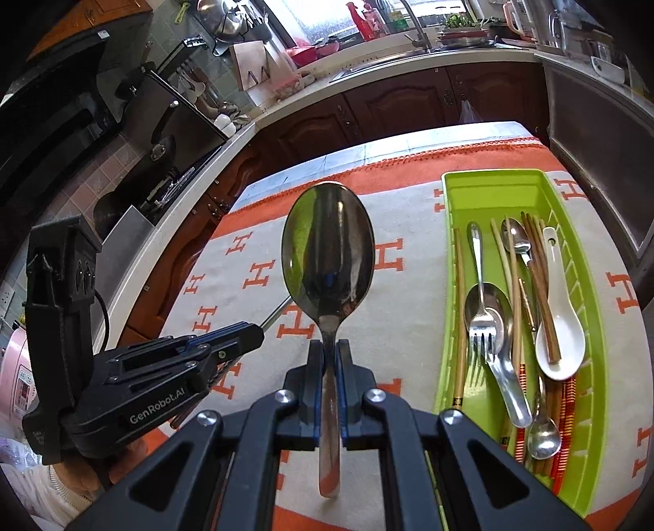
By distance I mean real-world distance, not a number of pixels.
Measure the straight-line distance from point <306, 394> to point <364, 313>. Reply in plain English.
Point <306, 394> and point <364, 313> sit about 15.1 centimetres from each other.
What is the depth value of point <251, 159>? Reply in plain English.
Point <251, 159> is at a depth of 77.5 centimetres.
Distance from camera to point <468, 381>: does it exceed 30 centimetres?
no
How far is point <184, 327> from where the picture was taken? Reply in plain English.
In this image, the depth of point <184, 327> is roughly 35.1 centimetres.
